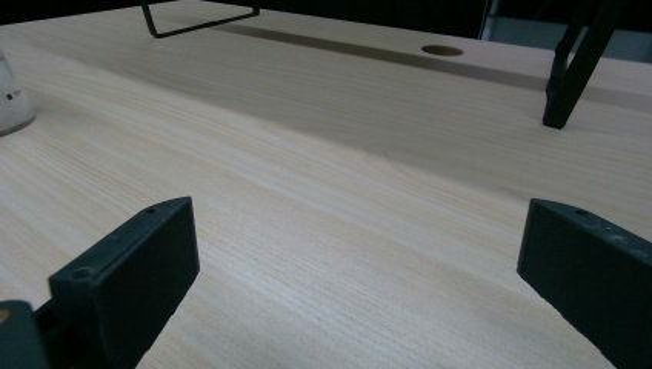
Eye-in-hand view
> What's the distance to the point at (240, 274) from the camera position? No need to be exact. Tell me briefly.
From the lens, the point at (240, 274) is about 4 inches away.
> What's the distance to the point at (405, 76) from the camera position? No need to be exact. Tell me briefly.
From the lens, the point at (405, 76) is about 11 inches away.
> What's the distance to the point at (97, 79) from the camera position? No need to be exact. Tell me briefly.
From the lens, the point at (97, 79) is about 10 inches away.
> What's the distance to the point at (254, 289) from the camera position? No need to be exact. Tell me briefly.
From the lens, the point at (254, 289) is about 4 inches away.
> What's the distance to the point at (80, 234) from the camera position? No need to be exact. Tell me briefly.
From the lens, the point at (80, 234) is about 5 inches away.
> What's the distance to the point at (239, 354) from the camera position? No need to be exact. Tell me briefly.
From the lens, the point at (239, 354) is about 3 inches away.
